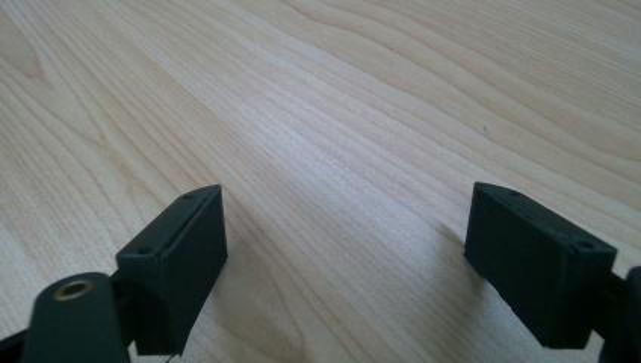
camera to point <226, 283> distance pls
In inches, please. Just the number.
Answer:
4.0
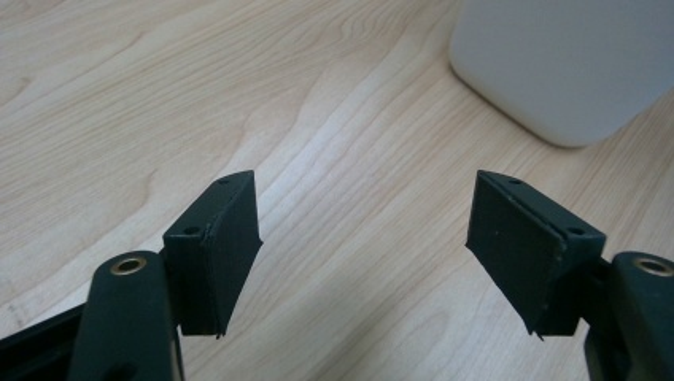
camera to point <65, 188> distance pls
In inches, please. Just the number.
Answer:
5.9
